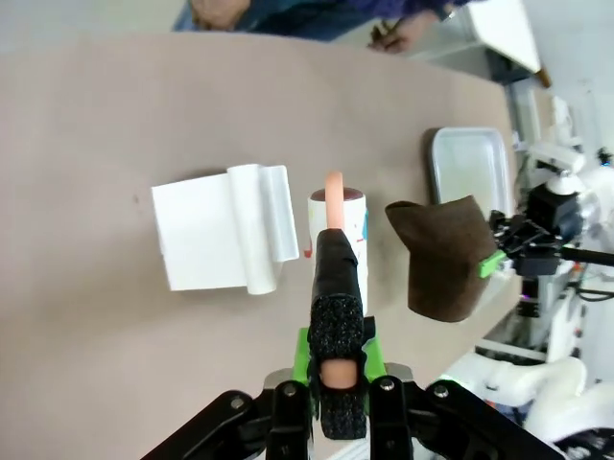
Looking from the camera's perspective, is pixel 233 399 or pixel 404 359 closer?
pixel 233 399

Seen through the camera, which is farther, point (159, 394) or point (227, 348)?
point (227, 348)

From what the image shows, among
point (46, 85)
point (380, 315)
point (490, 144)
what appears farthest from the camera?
point (490, 144)

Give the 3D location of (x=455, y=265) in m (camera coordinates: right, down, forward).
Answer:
(0.173, 0.036, 0.381)

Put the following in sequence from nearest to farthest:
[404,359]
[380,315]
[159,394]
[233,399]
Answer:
[233,399] < [159,394] < [380,315] < [404,359]

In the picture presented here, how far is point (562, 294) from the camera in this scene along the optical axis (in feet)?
5.69

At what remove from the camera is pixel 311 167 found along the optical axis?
1.364ft

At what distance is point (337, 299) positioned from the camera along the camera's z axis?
4.70 inches

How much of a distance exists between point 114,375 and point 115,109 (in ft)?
0.84

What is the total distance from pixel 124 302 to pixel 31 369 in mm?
123

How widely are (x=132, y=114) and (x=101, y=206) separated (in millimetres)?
92

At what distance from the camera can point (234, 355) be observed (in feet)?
1.20

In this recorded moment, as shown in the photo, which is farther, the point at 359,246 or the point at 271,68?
the point at 271,68

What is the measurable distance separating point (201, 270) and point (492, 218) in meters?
0.36

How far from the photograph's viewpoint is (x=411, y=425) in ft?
0.31

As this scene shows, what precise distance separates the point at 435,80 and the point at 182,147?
0.48m

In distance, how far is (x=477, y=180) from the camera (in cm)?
66.0

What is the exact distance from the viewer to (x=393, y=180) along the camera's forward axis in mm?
503

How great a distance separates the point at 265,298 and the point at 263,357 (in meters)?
0.07

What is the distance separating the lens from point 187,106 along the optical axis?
1.056 ft

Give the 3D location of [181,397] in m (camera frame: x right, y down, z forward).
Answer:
(-0.135, 0.175, 0.331)

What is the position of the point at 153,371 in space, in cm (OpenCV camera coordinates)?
(-15.6, 13.9, 31.4)

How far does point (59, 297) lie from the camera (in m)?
0.26
